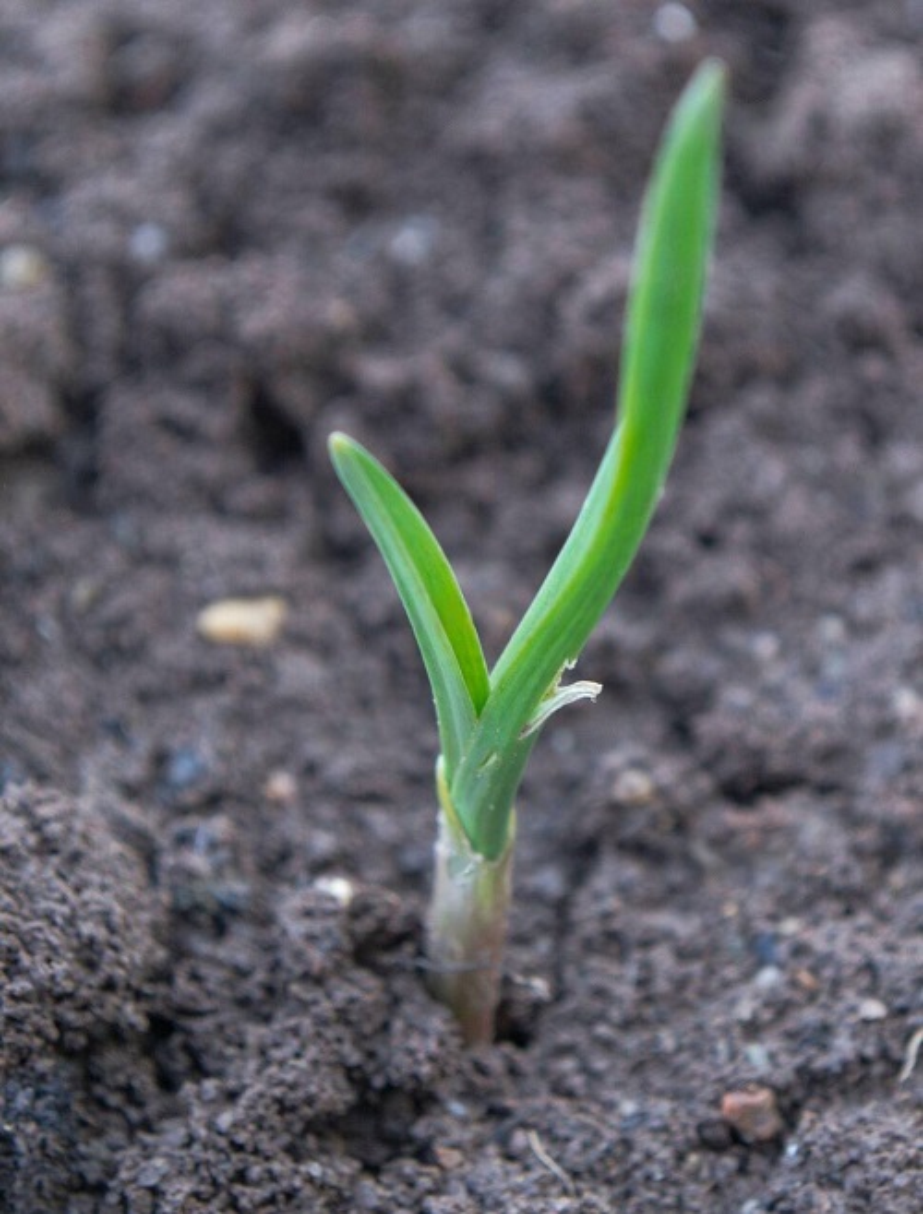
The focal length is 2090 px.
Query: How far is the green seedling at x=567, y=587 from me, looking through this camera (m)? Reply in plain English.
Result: The distance between the lens and the green seedling at x=567, y=587 is 0.18 m.
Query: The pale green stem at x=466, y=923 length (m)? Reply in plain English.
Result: At full length, the pale green stem at x=466, y=923 measures close to 0.03 m.
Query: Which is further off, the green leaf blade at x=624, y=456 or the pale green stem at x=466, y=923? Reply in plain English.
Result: Between the green leaf blade at x=624, y=456 and the pale green stem at x=466, y=923, the object deeper in the scene is the pale green stem.
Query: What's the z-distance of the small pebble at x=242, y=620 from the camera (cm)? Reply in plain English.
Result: The camera is separated from the small pebble at x=242, y=620 by 26 cm.
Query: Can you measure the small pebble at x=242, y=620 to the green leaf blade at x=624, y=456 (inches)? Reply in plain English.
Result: Between the small pebble at x=242, y=620 and the green leaf blade at x=624, y=456, the distance is 4 in.
